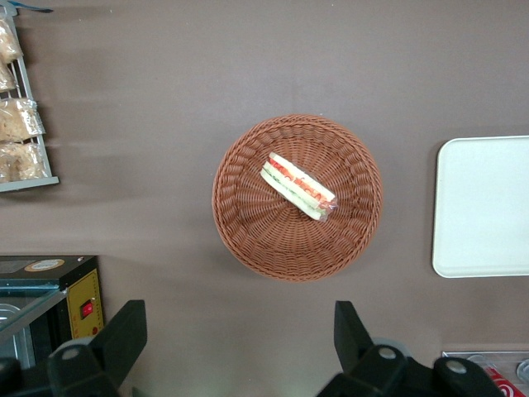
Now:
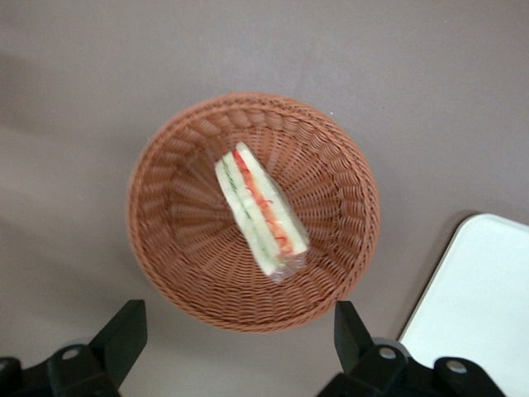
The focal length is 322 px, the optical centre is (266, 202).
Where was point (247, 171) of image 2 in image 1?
[282, 167]
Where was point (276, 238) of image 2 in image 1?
[314, 197]
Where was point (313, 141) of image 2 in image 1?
[316, 134]
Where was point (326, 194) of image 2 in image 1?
[338, 166]
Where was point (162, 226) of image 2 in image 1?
[239, 226]
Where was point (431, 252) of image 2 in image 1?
[428, 180]
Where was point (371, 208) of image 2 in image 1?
[369, 162]
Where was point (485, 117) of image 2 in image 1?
[422, 78]
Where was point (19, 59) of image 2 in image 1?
[122, 155]
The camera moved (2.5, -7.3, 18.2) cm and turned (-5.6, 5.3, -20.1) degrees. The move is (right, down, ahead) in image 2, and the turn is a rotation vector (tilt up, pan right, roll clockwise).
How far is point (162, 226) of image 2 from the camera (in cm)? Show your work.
In image 1: (239, 226)
Lens distortion: small
Corrected for the turn = (239, 226) rotated by (5.6, -5.3, 20.1) degrees = (208, 179)
Disparity in y = 179 - 226 = -47 px
Pixels from centre = 179 - 202 = -23 px
Depth = (focal length · move down - pixels from centre · move ahead) / disparity = (322 · (-7.3) - (-23) · 18.2) / (-47) = (-2350.6 - (-418.6)) / (-47) = -1932 / (-47) = 41.1 cm
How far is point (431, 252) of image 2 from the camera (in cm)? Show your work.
In image 1: (428, 180)
Lens distortion: small
Corrected for the turn = (428, 180) rotated by (5.6, -5.3, 20.1) degrees = (396, 200)
Disparity in y = 200 - 252 = -52 px
Pixels from centre = 200 - 202 = -2 px
Depth = (focal length · move down - pixels from centre · move ahead) / disparity = (322 · (-7.3) - (-2) · 18.2) / (-52) = (-2350.6 - (-36.4)) / (-52) = -2314.2 / (-52) = 44.5 cm
